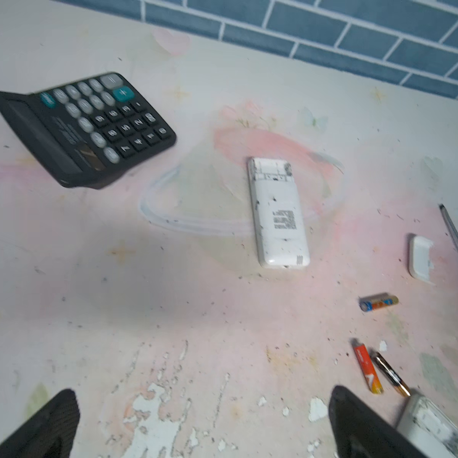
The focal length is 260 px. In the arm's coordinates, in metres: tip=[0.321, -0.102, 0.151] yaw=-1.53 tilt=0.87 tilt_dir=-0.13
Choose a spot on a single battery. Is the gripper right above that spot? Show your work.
Single battery: pixel (379, 302)
Spot straight below the gripper: (164, 378)
Error right in the picture ≈ 0.228 m
Error up in the picture ≈ 0.067 m
Picture right, in the arm's axes = (cos(yaw), sin(yaw)) = (cos(-1.53), sin(-1.53)) = (0.041, -0.999)
Picture up, in the arm's axes = (-sin(yaw), cos(yaw)) = (0.999, 0.041)
Move = error right × picture right + error up × picture up = 0.228 × (0.041, -0.999) + 0.067 × (0.999, 0.041) = (0.076, -0.225) m
Goal = tip + move = (0.321, -0.102) + (0.076, -0.225) = (0.397, -0.327) m
Distance to move = √(0.076² + (-0.225)²) = 0.237 m
Lined up (within 0.02 m)? 0.237 ≥ 0.02, so no
